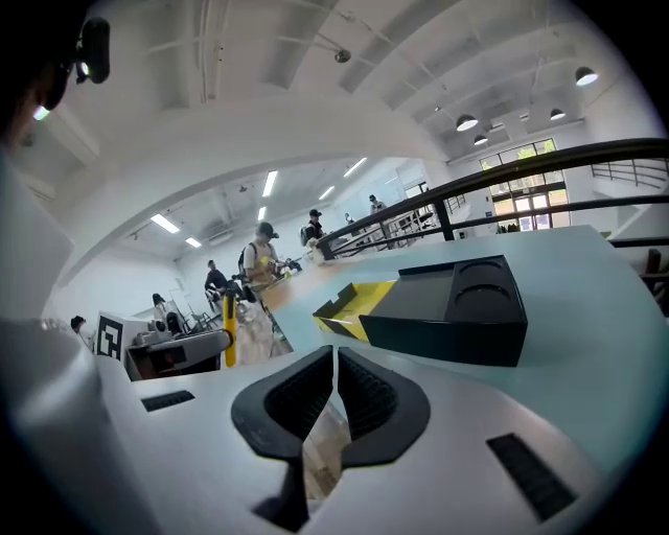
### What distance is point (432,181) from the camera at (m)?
Its depth is about 4.7 meters.

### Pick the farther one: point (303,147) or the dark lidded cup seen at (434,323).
The camera can't see the dark lidded cup from here.

